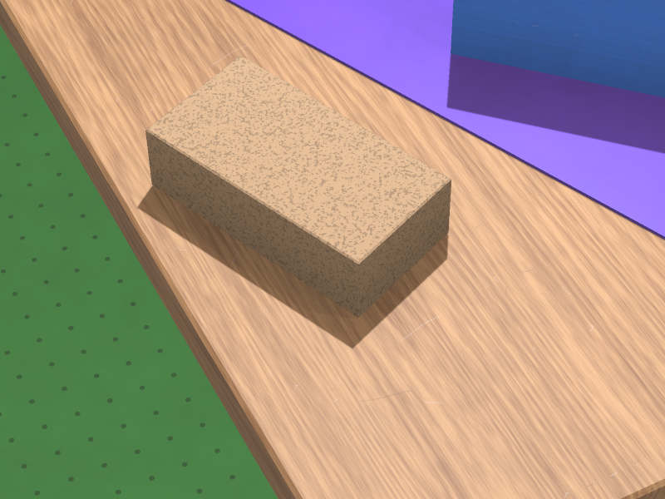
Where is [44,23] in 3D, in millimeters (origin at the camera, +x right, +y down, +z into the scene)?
(-145, -114, 951)

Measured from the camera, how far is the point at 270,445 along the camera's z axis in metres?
0.780

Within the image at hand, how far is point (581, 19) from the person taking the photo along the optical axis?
889 mm

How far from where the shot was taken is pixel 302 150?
0.839 m

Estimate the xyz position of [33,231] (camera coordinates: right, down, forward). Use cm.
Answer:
(-29.8, -1.8, 188.1)

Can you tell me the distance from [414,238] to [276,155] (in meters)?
0.072

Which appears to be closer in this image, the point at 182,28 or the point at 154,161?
the point at 154,161

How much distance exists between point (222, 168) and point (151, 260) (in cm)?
5.7

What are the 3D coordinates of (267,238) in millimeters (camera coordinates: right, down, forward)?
(-29, -5, 834)

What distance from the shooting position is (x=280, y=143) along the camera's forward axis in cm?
84.2

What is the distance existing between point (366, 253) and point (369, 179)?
4.3cm

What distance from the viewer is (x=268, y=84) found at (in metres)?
0.867

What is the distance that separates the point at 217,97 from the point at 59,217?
1.056m

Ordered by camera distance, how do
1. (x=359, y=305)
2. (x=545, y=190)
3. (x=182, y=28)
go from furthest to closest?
(x=182, y=28), (x=545, y=190), (x=359, y=305)

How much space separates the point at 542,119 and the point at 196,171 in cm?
17.4

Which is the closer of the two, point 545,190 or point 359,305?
point 359,305

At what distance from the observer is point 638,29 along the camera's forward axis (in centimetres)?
88.3

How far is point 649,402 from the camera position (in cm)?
79.2

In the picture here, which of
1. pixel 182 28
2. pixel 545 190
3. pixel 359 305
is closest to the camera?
pixel 359 305

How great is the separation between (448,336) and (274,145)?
0.116 m

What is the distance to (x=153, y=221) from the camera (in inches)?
33.93

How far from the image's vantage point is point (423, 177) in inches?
32.58

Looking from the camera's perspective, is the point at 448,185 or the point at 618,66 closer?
the point at 448,185
